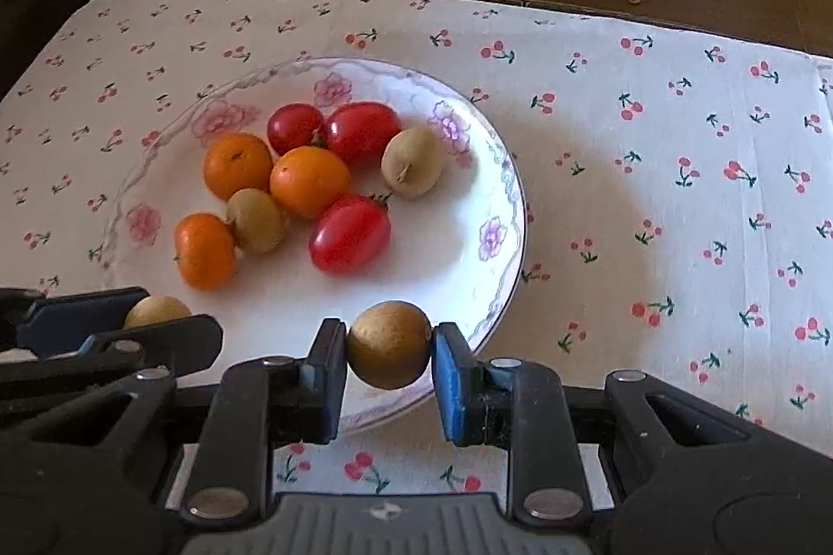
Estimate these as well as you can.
If this picture were rotated 90 degrees clockwise, which of the tomato at column 351, row 232 or the brown fruit at column 389, row 335 would be further left? the brown fruit
Looking from the bottom of the picture upward, is the brown fruit at column 389, row 335 seen earlier than the tomato at column 351, row 232? yes
